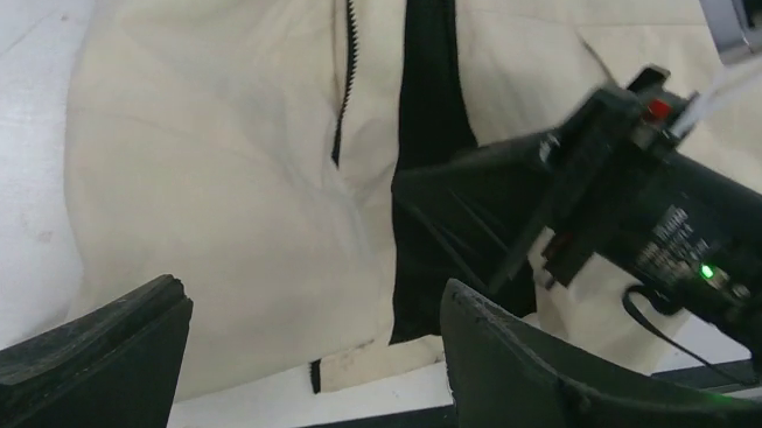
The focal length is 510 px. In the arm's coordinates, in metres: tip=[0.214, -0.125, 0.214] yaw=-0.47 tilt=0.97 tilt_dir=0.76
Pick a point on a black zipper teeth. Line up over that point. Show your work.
Black zipper teeth: at (352, 36)
Spot straight below the gripper: (186, 253)
Gap right in the image ≈ 0.101 m
Gap up in the image ≈ 0.149 m
Image right, in the arm's axes = (cos(yaw), sin(yaw)) = (cos(-0.47), sin(-0.47)) = (0.892, -0.453)
Image up, in the arm's axes = (-sin(yaw), cos(yaw)) = (0.453, 0.892)
Move = gap right * image right + gap up * image up = 0.101 * (0.892, -0.453) + 0.149 * (0.453, 0.892) = (0.158, 0.087) m
New position = tip + move = (0.214, -0.125) + (0.158, 0.087) = (0.372, -0.038) m
Distance to move = sqrt(0.158^2 + 0.087^2) = 0.180 m
Lined up already (within 0.02 m)? 0.180 >= 0.02, so no
